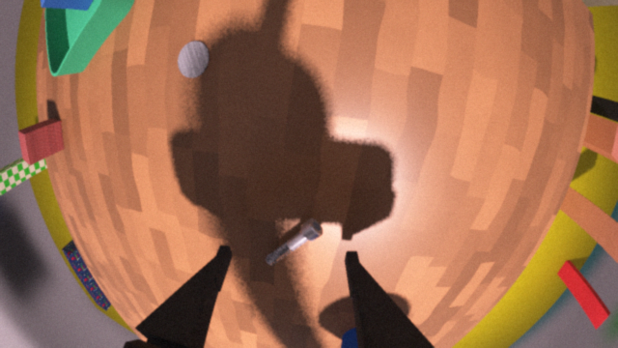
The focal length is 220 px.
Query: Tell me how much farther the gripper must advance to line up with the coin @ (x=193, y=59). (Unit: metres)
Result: That'd be 0.03 m.
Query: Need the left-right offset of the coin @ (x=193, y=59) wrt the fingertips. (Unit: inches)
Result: Something like 2 in to the left.
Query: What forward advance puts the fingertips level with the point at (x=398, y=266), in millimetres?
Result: 9 mm or so.
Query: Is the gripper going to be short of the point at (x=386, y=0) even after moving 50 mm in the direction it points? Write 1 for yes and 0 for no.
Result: 0
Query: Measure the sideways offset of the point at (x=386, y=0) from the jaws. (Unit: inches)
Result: 2 in to the right to line up with the point at (x=386, y=0).
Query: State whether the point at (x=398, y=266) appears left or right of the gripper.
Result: Easy: right.
